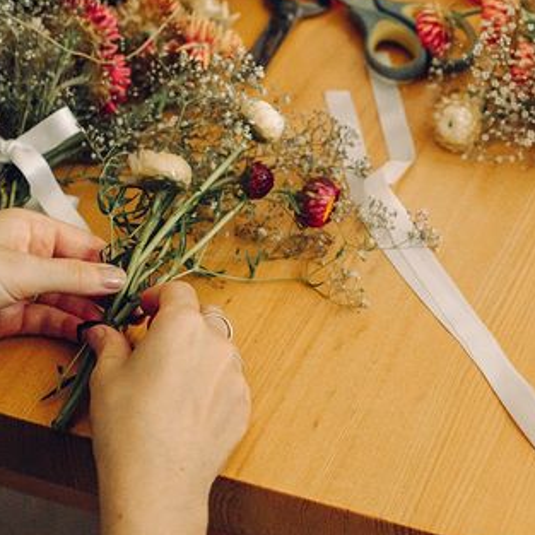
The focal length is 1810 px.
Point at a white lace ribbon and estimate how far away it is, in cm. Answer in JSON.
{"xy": [472, 327], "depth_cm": 109.2}
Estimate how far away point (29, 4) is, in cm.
120.2
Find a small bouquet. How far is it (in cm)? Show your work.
Position in the image: (221, 199)
Edges: (60, 373), (344, 151)
Apparent size = √((344 - 60)² + (373 - 151)²) = 360 px
Real size ≈ 22.6 cm
Distance = focal length × real size / apparent size = 1810 × 22.6 / 360 = 113.6 cm
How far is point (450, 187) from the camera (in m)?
1.190
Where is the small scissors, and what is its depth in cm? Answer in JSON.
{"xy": [373, 17], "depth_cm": 130.5}
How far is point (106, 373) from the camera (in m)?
1.034
